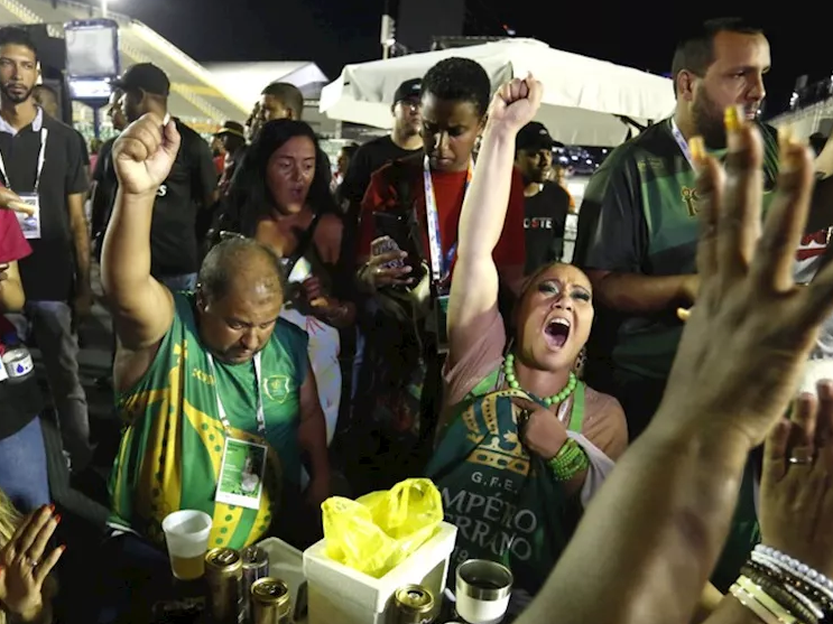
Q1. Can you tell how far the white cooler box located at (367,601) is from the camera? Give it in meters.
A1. 1.159 meters.

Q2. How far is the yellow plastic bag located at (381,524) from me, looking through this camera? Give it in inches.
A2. 48.8 inches.

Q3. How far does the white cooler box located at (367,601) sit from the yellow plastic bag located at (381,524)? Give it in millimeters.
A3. 131 millimeters.

